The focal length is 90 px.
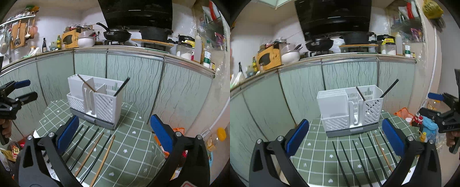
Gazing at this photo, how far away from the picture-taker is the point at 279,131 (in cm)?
59.8

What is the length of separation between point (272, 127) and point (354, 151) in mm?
691

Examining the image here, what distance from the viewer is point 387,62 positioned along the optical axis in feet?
2.075

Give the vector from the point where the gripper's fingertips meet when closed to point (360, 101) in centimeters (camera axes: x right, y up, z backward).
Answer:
(5.4, 1.3, -17.3)

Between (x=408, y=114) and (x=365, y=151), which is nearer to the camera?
(x=365, y=151)

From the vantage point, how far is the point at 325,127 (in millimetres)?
327

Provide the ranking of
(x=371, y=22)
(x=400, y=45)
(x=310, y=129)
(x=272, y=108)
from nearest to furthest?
(x=310, y=129), (x=272, y=108), (x=400, y=45), (x=371, y=22)

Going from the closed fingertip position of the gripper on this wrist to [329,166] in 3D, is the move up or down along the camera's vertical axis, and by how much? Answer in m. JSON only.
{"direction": "down", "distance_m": 0.207}

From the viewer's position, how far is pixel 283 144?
0.057m

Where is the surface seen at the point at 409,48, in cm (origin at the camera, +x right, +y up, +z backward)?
(64.1, 46.7, -59.9)

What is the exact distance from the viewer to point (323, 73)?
0.680m

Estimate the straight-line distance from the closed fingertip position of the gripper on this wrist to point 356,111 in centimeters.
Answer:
19.3

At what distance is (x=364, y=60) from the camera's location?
0.643 meters

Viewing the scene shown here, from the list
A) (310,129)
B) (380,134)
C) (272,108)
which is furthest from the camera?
(272,108)

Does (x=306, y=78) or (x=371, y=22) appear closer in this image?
(x=306, y=78)

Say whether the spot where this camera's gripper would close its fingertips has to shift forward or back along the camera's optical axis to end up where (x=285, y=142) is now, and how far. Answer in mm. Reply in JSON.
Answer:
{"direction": "back", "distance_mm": 72}

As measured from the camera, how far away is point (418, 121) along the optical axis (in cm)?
52.8

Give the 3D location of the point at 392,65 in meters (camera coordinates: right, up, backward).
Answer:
(0.404, 0.256, -0.640)

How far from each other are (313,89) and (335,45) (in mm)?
750

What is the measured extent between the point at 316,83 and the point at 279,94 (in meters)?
0.395

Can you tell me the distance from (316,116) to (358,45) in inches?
32.07

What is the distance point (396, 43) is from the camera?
2.106ft

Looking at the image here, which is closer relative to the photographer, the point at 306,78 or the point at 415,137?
the point at 415,137

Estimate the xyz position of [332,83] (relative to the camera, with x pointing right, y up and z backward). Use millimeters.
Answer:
(-100, 101, -717)

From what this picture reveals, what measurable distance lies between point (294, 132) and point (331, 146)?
283 mm

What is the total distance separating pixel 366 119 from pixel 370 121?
2.3cm

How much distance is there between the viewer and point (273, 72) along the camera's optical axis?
0.579 metres
